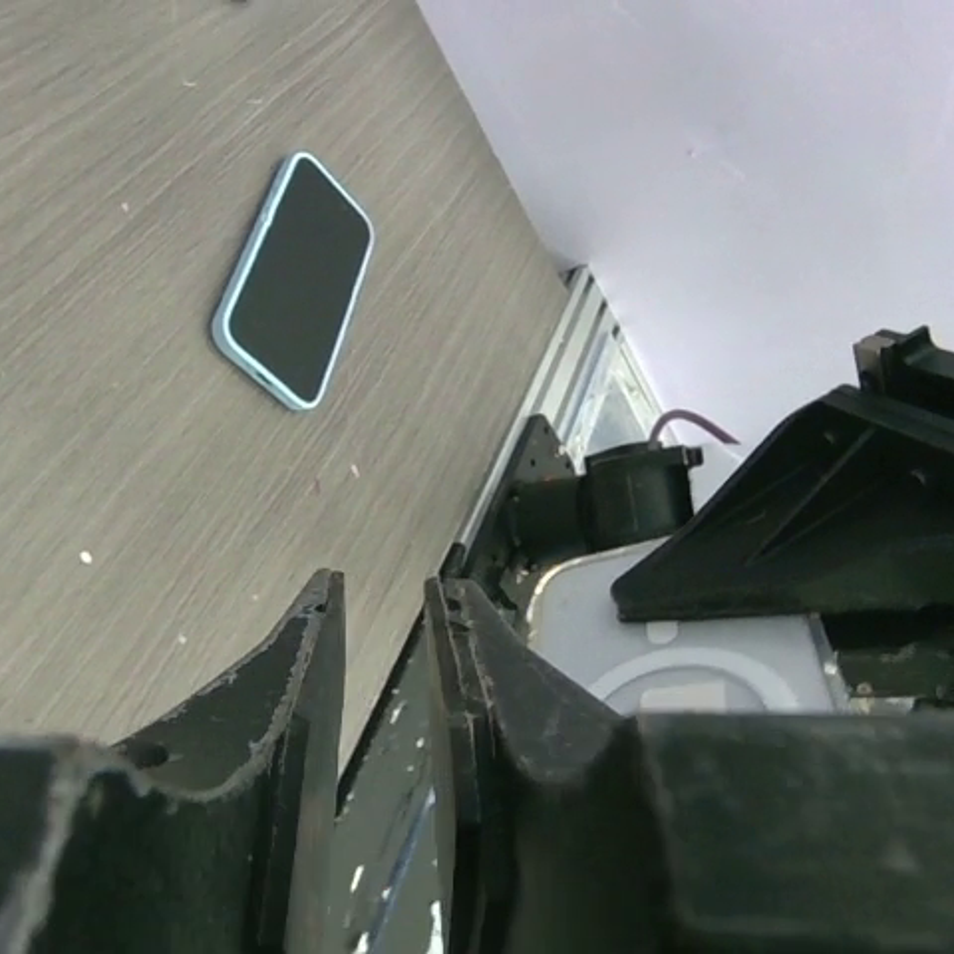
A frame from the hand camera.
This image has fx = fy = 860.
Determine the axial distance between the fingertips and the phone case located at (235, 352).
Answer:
259 millimeters
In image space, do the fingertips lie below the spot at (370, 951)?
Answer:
no
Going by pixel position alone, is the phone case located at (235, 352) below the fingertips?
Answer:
no
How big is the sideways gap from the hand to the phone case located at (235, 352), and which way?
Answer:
89 millimeters to the left
